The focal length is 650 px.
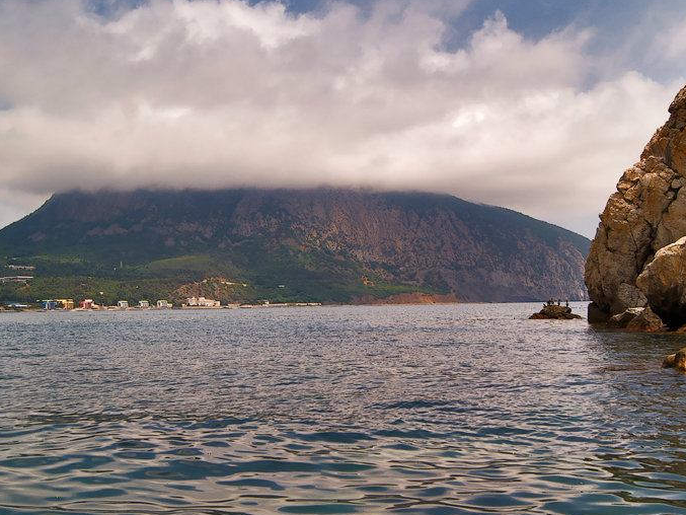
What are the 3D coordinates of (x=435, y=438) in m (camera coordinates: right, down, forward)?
(2.04, 3.97, 14.25)

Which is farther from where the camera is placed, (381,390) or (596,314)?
(596,314)

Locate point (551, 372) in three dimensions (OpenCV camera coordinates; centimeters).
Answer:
(863, 474, 2660)

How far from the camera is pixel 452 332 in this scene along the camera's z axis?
64854mm

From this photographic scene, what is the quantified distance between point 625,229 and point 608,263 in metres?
4.16

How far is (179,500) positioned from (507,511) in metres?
4.81

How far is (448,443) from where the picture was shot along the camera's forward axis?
538 inches

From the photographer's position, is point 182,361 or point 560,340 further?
point 560,340

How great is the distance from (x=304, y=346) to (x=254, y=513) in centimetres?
3748

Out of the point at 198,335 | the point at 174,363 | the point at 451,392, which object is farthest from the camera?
the point at 198,335

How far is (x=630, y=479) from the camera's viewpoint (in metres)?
10.4

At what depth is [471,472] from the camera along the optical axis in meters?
11.1

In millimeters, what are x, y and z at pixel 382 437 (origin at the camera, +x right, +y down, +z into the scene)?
(891, 3993, 14454)

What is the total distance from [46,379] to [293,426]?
16.4 metres

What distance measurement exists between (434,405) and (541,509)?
1014 centimetres

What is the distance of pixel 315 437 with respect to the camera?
14.6m

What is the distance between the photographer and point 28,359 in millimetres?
38688

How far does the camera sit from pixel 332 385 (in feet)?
78.3

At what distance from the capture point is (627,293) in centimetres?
6527

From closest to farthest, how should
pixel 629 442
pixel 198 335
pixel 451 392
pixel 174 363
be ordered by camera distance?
pixel 629 442, pixel 451 392, pixel 174 363, pixel 198 335

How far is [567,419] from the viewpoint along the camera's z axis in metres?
16.2

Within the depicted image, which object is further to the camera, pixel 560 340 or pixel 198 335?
pixel 198 335

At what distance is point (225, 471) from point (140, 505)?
7.17ft
